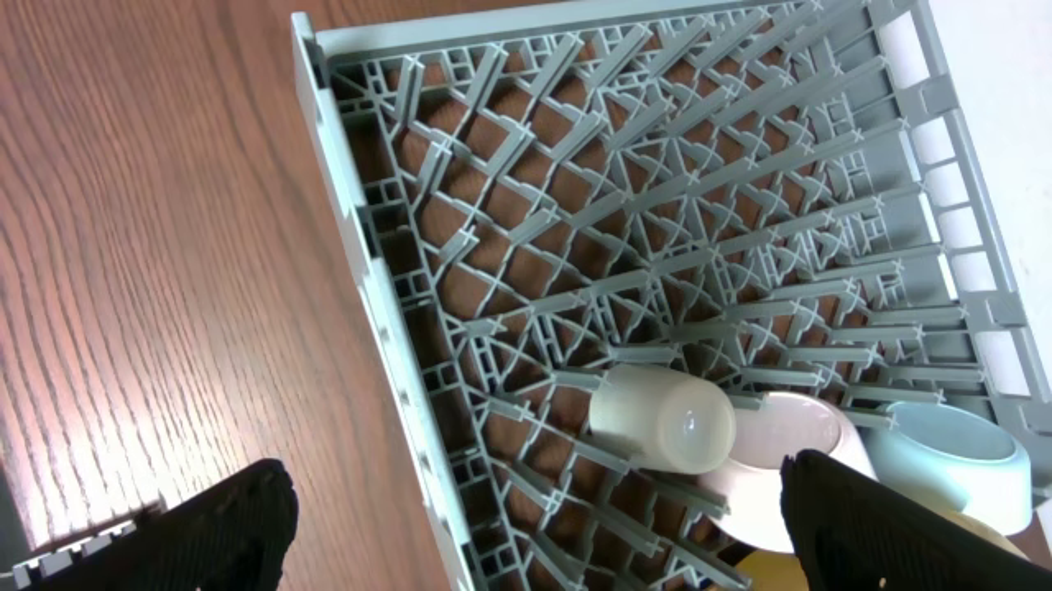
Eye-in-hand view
1. Quick check: how far is the white bowl seen at (755, 494) from the cup seen at (668, 416)?
1) 0.050 m
2) 0.030 m
3) 0.083 m
4) 0.137 m
3
2. Along its longest axis, how long is the cup seen at (668, 416)?
1) 0.104 m
2) 0.158 m
3) 0.068 m
4) 0.241 m
1
3. Edge to edge, how wide is the cup seen at (668, 416)?
1) 0.014 m
2) 0.030 m
3) 0.065 m
3
